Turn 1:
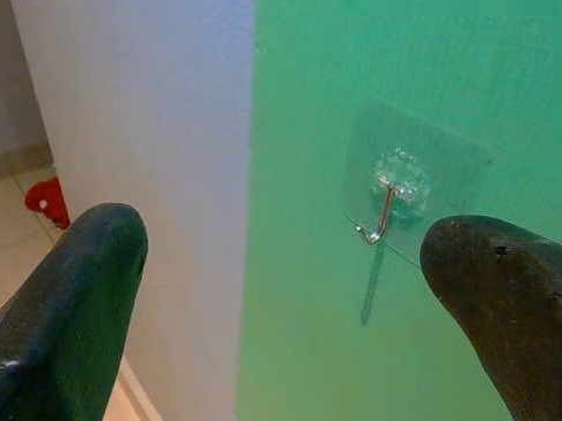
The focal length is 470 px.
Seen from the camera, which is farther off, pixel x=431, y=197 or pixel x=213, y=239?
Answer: Pixel x=213, y=239
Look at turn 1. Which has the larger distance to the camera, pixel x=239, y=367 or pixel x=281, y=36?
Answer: Pixel x=239, y=367
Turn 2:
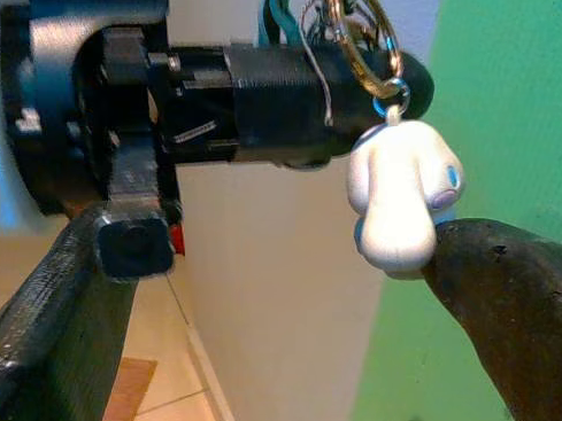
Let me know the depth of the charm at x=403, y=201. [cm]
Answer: 9.7 cm
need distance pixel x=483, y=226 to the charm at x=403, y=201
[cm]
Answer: 1.6 cm
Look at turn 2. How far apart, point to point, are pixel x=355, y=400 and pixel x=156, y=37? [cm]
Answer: 36.5 cm
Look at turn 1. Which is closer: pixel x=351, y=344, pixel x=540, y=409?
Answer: Pixel x=540, y=409
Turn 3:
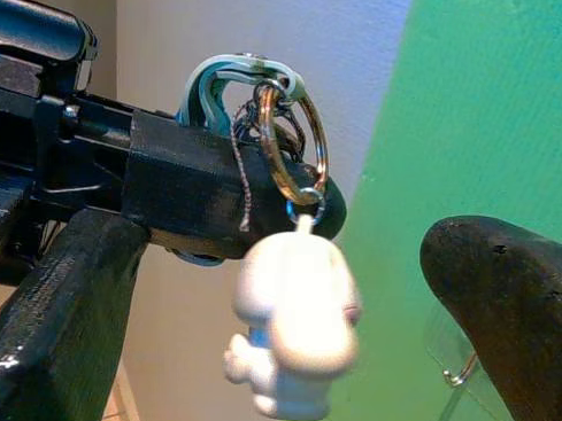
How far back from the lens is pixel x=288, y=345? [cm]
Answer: 8.2 cm
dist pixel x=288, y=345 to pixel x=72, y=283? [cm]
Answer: 3.9 cm
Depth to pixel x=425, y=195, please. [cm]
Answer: 21.5 cm
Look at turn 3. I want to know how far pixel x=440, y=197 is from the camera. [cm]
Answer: 20.8 cm
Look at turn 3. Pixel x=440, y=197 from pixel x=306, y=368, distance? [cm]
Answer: 14.6 cm
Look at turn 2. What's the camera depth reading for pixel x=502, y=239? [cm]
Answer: 8.4 cm
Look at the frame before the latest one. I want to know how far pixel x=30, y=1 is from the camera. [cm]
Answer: 9.9 cm
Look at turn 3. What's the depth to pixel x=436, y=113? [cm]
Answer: 20.6 cm
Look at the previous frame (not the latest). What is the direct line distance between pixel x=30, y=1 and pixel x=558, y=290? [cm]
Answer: 12.0 cm
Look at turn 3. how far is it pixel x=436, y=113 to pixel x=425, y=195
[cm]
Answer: 3.7 cm
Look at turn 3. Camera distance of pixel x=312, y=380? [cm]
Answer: 8.4 cm
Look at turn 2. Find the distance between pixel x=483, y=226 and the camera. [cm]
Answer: 9.2 cm
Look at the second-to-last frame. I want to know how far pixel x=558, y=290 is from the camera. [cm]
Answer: 7.1 cm
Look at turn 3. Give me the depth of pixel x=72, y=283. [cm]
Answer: 6.6 cm
